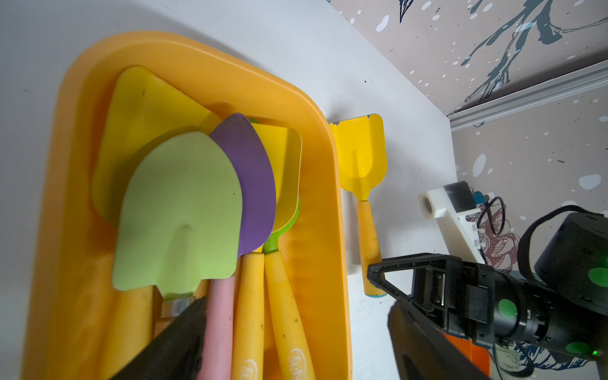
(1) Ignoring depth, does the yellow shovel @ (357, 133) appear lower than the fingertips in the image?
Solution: No
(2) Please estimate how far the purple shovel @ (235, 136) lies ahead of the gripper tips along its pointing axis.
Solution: About 3.6in
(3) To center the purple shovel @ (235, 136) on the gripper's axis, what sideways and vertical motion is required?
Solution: 1.9in left, then 1.9in up
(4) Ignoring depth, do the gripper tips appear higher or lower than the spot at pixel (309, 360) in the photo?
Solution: Higher
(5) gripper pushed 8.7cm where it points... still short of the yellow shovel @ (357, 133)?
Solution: Yes
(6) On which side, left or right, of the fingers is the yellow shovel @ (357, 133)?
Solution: Right
